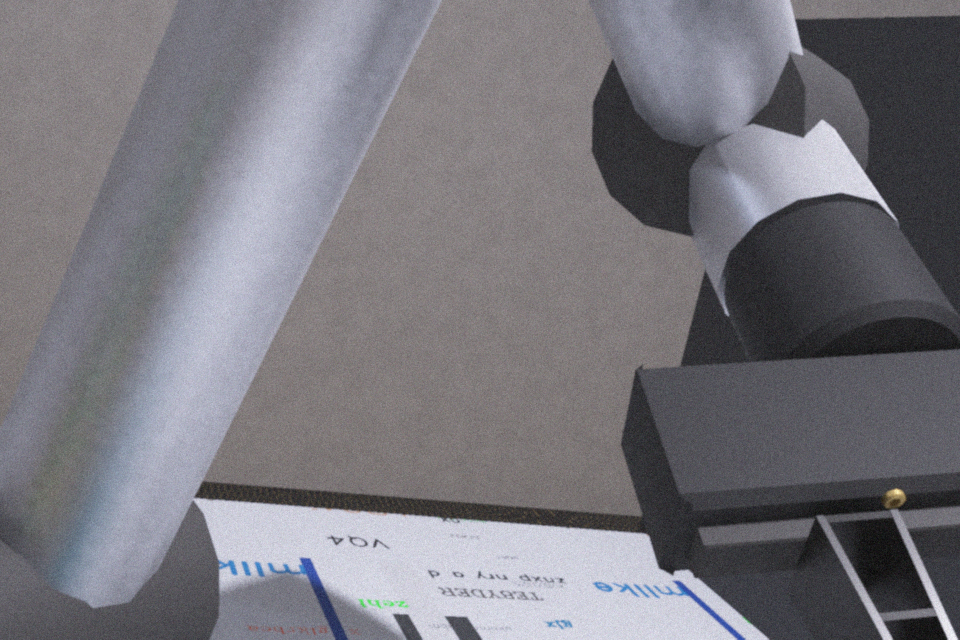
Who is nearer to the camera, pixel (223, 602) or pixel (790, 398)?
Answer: Pixel (790, 398).
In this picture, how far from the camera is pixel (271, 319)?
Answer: 27.2 cm.
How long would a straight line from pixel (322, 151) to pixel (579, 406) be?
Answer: 314.4 cm.
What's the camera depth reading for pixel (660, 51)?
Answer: 30.4 cm.
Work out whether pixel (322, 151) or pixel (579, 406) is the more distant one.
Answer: Pixel (579, 406).
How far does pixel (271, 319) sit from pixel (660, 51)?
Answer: 12.8 cm.
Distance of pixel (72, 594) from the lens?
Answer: 28.4 cm.
